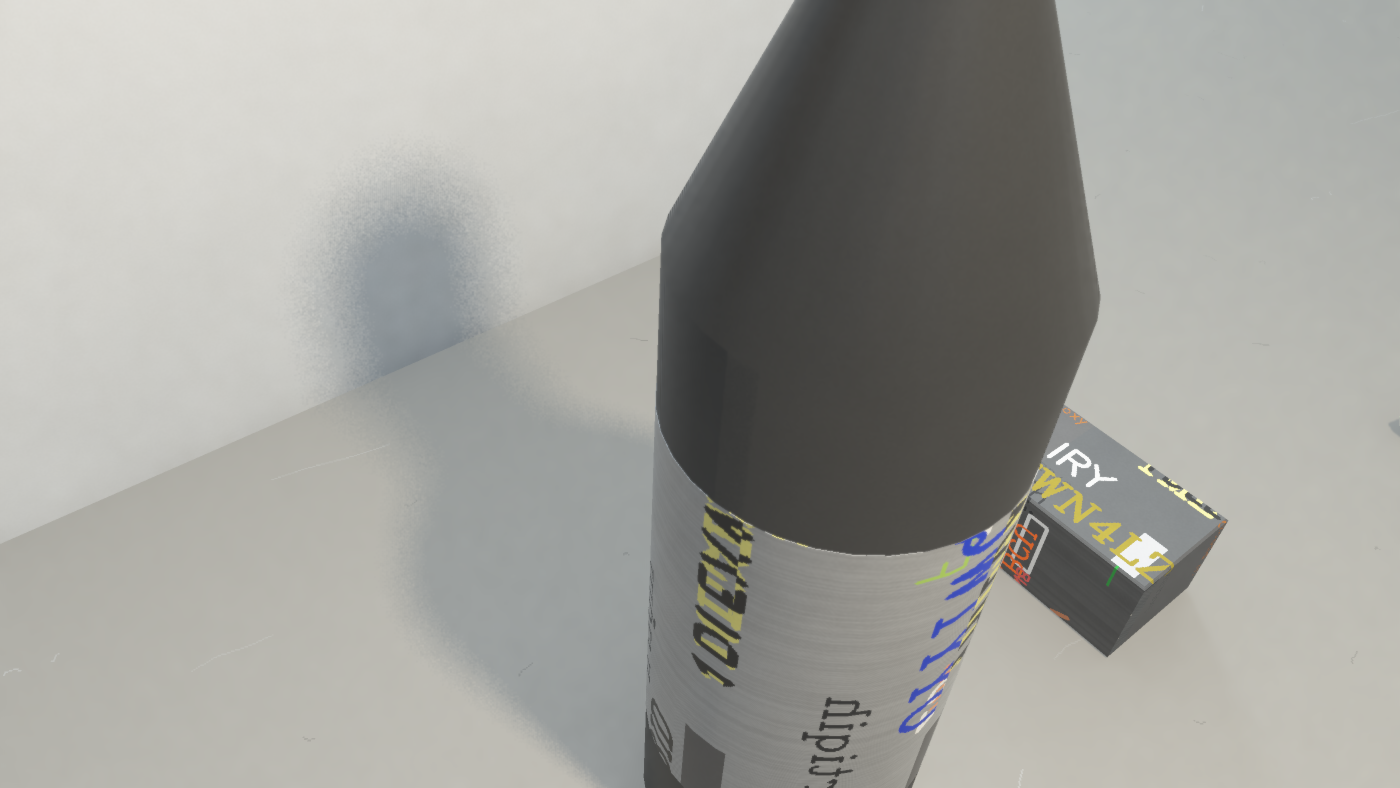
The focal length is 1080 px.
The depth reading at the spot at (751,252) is 163 millimetres.
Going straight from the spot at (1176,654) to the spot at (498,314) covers 284 millimetres.
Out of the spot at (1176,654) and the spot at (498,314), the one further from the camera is the spot at (498,314).
